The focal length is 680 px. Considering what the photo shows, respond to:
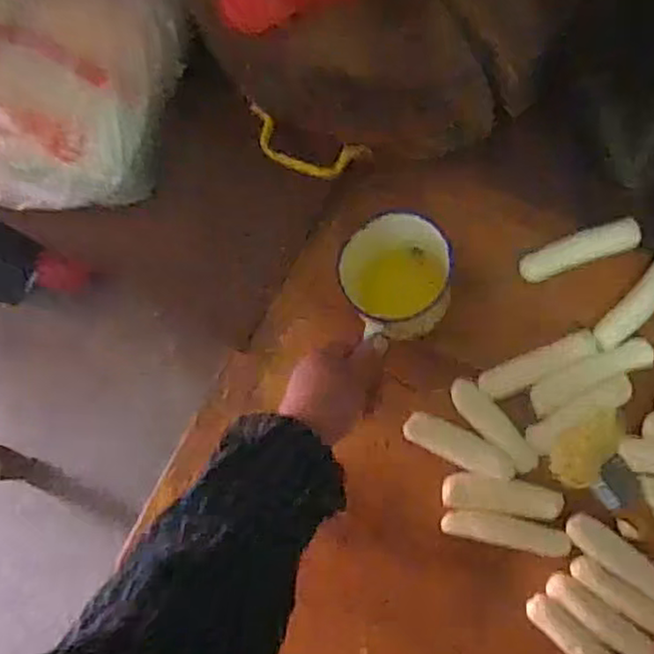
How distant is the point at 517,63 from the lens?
0.617 metres

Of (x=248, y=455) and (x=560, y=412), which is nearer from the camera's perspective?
(x=248, y=455)

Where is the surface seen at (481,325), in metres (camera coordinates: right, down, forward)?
(0.149, 0.000, 0.637)

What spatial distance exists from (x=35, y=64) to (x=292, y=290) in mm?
291

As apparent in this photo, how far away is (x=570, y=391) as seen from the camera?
22.95 inches

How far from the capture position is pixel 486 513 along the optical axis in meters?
0.578

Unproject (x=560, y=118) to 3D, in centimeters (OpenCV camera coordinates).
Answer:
(21.4, -18.6, 62.1)

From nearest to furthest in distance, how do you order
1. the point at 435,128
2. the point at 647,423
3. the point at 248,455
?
the point at 248,455 → the point at 647,423 → the point at 435,128

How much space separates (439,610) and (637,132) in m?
0.471

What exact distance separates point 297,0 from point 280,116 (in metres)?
0.093

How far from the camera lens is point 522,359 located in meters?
0.600

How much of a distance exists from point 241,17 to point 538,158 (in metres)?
0.287

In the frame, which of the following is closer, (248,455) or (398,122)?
(248,455)

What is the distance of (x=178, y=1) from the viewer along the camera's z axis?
0.686 m

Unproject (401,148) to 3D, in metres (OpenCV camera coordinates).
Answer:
(0.073, -0.161, 0.648)

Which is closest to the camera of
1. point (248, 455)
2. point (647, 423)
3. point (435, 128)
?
point (248, 455)

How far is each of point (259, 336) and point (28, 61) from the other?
30.6 centimetres

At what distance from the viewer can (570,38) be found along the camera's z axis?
0.604 m

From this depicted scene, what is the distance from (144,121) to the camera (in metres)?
0.679

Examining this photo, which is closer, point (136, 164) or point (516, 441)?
point (516, 441)

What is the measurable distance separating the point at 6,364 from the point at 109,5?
46.47 inches

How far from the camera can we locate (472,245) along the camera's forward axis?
65.0cm

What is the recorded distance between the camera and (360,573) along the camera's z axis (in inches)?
23.76
